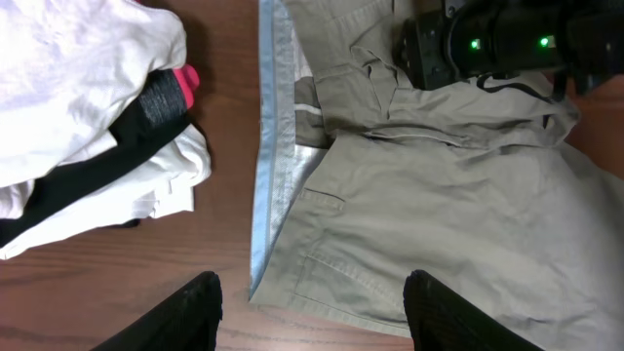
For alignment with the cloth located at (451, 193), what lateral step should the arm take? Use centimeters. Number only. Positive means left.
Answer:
-16.7
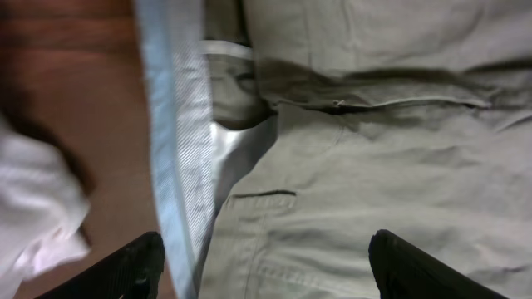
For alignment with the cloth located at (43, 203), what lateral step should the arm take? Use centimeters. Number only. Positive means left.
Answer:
+12.5
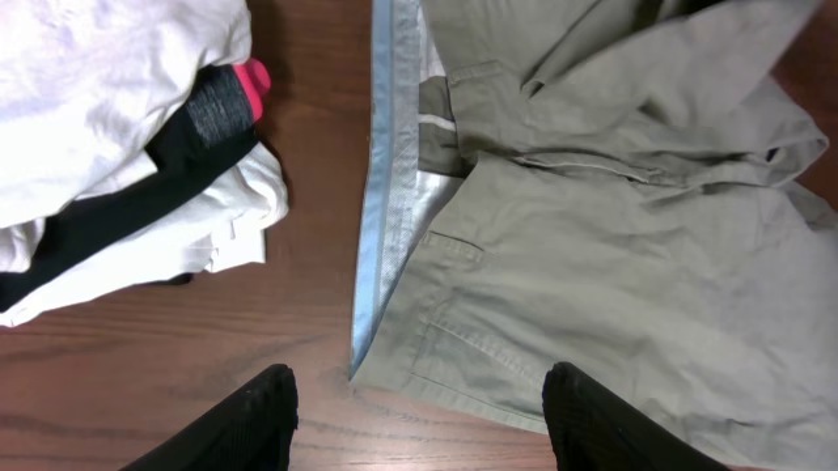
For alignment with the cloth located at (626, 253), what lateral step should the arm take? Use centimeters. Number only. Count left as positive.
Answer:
-18.0
